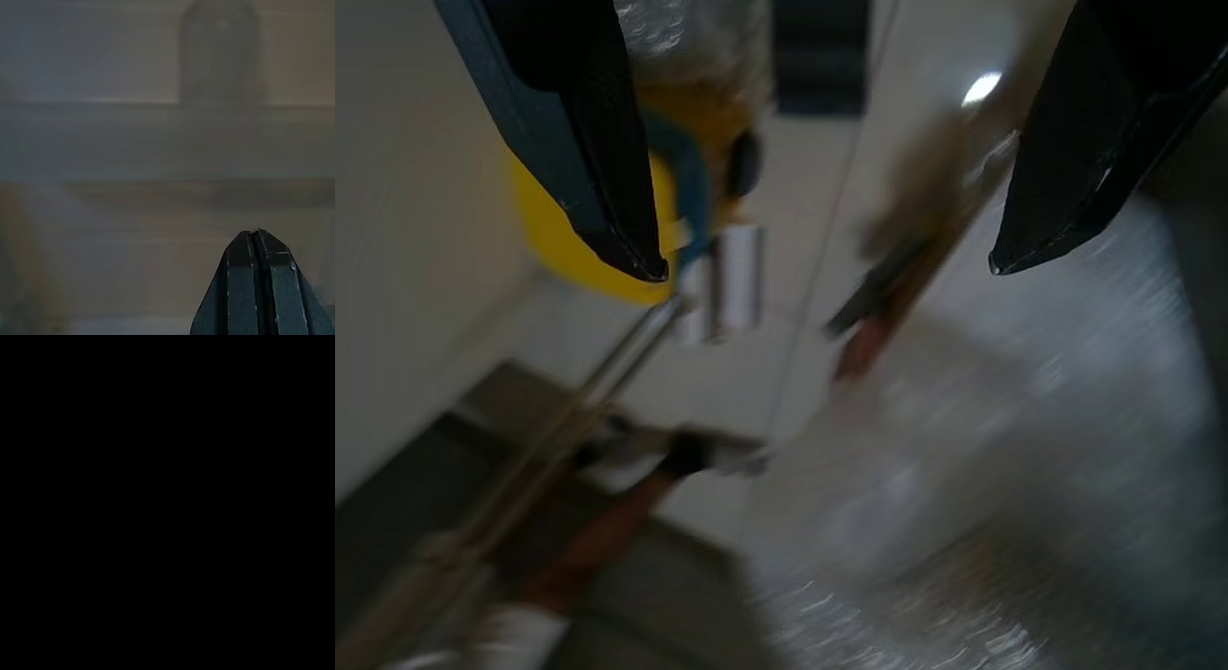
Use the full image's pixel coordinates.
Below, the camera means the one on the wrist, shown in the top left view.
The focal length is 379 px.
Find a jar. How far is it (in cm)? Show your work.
Location: (222, 39)
Edge pixels: (180, 38), (260, 38)
Size in the image = 260 - 180 = 80 px
Physical size: about 6.4 cm
Depth = focal length * physical size / size in the image = 379 * 6.4 / 80 = 30.3 cm
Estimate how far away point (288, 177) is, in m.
0.274
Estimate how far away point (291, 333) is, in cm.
7.0
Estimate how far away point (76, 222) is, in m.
0.404
